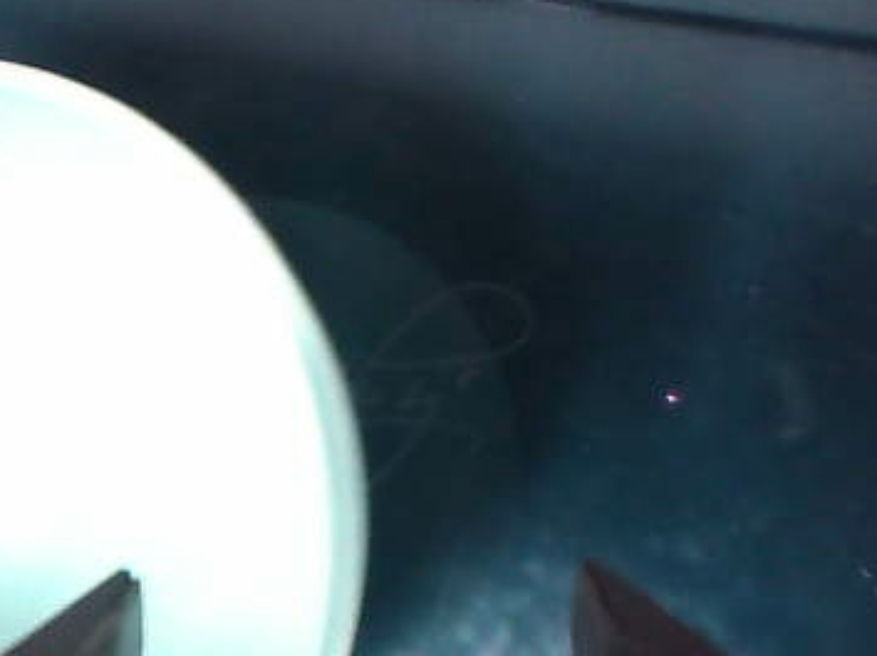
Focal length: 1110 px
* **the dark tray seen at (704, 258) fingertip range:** 8.0 centimeters
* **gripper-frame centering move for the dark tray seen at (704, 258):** right by 5.2 centimeters, up by 2.2 centimeters
